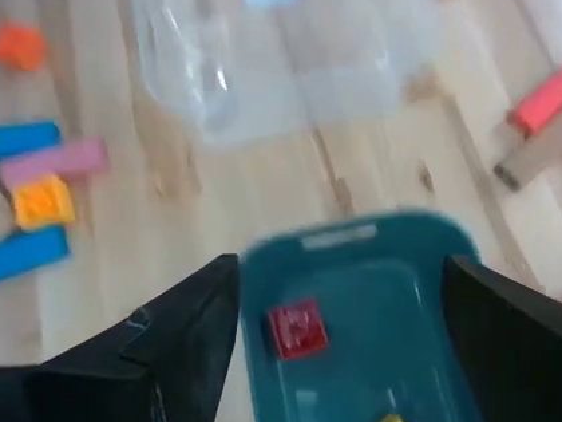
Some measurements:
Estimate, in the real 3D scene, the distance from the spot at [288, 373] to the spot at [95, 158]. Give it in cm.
Approximately 21.9 cm
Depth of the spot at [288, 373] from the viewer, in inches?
Approximately 11.8 in
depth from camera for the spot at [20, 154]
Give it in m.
Approximately 0.356 m
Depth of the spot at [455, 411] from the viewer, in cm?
Approximately 28.3 cm
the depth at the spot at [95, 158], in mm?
Approximately 349 mm
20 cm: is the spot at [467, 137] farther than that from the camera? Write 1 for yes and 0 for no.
1
